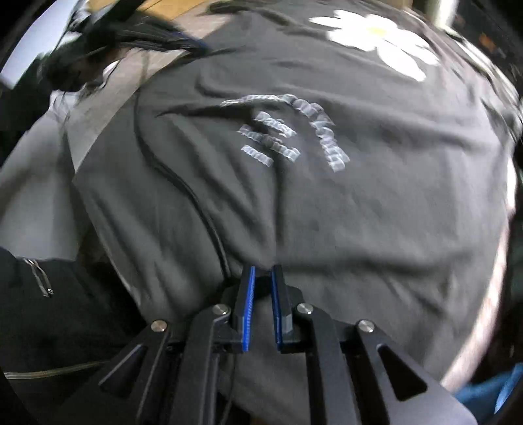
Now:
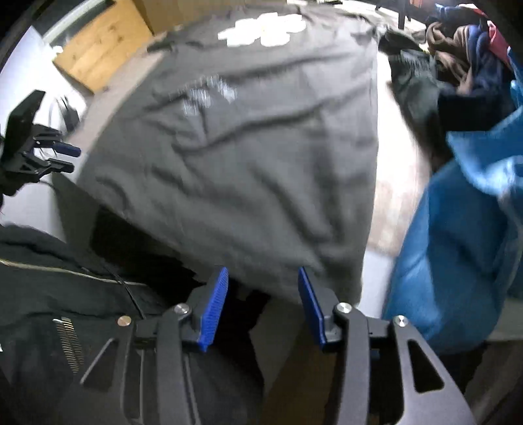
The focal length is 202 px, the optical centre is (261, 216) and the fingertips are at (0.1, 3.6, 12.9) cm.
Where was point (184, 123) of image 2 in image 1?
[240, 183]
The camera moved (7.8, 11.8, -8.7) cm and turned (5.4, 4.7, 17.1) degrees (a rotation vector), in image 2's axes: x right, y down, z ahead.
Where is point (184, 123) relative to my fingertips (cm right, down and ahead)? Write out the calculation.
Match in image 1: (240, 183)
Lens distortion: too large to triangulate
Depth ≈ 24.3 cm
Right of the camera ≈ -10.7 cm
Down from the camera ≈ -12.9 cm
From the fingertips = (right, down, depth) − fingertips = (-10.7, -12.9, 24.3) − (0.1, 3.6, 12.9) = (-10.8, -16.5, 11.4) cm
Between the fingers? no
